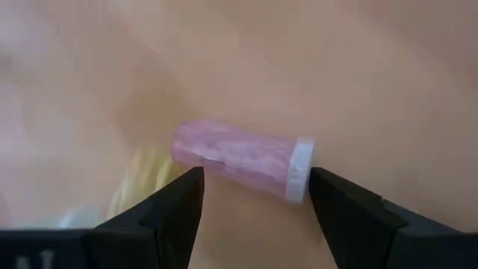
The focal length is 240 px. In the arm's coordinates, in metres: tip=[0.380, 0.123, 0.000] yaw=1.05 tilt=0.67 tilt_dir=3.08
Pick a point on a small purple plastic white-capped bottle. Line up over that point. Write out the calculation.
Small purple plastic white-capped bottle: pixel (243, 158)
Spot straight below the gripper: (262, 176)
Gap right in the picture ~ -0.007 m
Gap up in the picture ~ 0.008 m
Picture right, in the arm's axes = (cos(yaw), sin(yaw)) = (cos(1.05), sin(1.05)) = (0.498, 0.867)
Picture up, in the arm's axes = (-sin(yaw), cos(yaw)) = (-0.867, 0.498)
Move = gap right * picture right + gap up * picture up = -0.007 * (0.498, 0.867) + 0.008 * (-0.867, 0.498) = (-0.010, -0.002) m
Goal = tip + move = (0.380, 0.123) + (-0.010, -0.002) = (0.370, 0.121) m
Distance to move = sqrt((-0.010)**2 + (-0.002)**2) = 0.010 m
Already lined up (within 0.02 m)? 0.010 < 0.02, so yes
